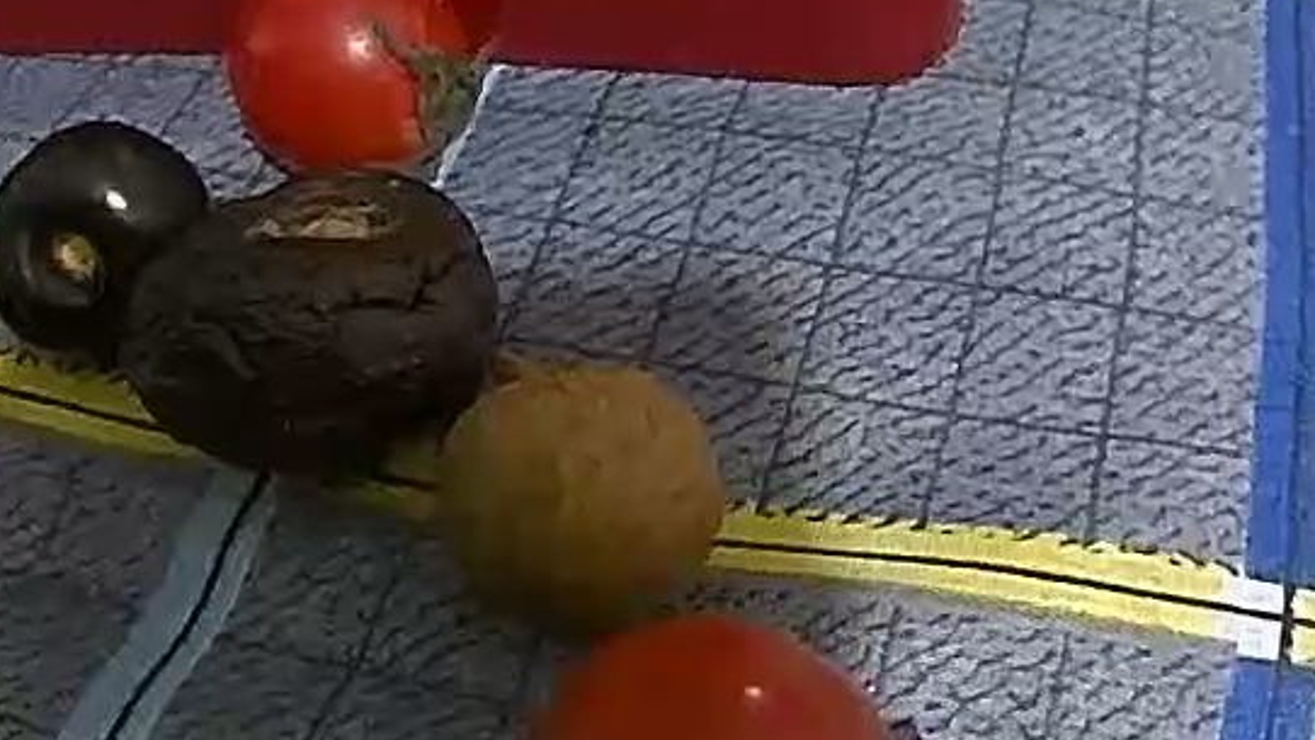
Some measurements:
<question>Suppose the camera were aimed squarely at the dark wrinkled avocado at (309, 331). Which way, right or left, should it pan to center the brown fruit at (578, 484)?</question>
<answer>right</answer>
<question>If this photo were rotated a quarter turn anticlockwise, which part would the dark wrinkled avocado end up in, bottom or top?</question>
<answer>bottom</answer>
